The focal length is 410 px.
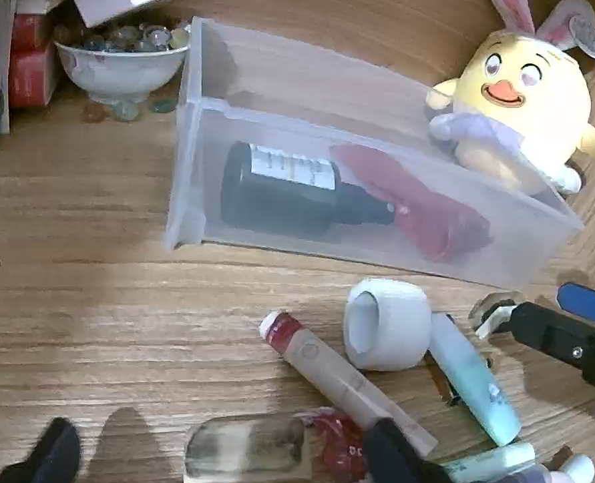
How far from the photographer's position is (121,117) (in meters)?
0.267

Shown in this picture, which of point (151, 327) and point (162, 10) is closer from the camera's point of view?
point (151, 327)

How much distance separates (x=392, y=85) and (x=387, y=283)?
21.3 cm

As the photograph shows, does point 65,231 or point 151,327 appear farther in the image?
point 65,231

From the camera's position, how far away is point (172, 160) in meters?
0.249

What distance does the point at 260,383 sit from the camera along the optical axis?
15.3 cm

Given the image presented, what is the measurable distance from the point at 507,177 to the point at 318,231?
202mm

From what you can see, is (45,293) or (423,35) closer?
(45,293)

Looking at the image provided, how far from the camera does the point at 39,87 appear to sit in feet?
0.741

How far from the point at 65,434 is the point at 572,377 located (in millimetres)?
302

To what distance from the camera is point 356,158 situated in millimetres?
176

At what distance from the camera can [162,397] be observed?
0.134m

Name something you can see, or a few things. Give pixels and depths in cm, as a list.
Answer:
- white tape roll (388,331): 15.5 cm
- dark bottle (291,190): 18.5 cm
- mint tube (475,380): 16.8 cm
- wooden block (248,461): 10.6 cm
- beige tube (341,380): 14.2 cm

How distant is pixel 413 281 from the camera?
0.239 meters

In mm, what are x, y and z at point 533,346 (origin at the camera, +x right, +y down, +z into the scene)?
(111, 42, 162)

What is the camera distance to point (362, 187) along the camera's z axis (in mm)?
189

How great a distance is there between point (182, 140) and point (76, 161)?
0.111 m

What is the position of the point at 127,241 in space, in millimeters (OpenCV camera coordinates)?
(-81, -2, 186)
